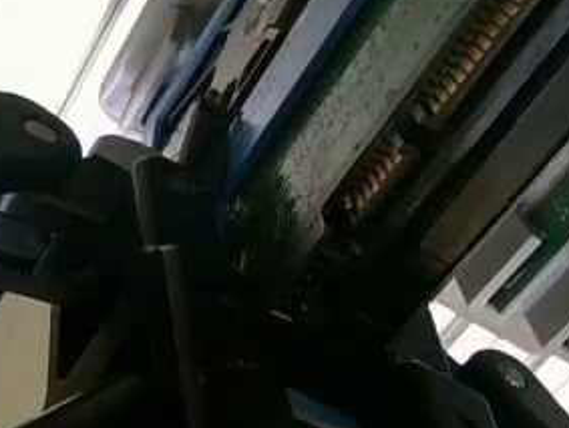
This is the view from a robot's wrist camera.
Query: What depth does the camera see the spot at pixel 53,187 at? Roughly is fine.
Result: Somewhere near 0.11 m.
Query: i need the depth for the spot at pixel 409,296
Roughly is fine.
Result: Somewhere near 0.11 m.
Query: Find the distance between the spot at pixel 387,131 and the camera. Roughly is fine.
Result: Close to 0.11 m.
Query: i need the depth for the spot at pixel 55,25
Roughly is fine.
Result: 0.27 m or so.
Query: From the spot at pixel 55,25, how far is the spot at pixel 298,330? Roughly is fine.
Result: 0.19 m
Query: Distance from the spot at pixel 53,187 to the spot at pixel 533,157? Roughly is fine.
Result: About 0.06 m, straight-line.
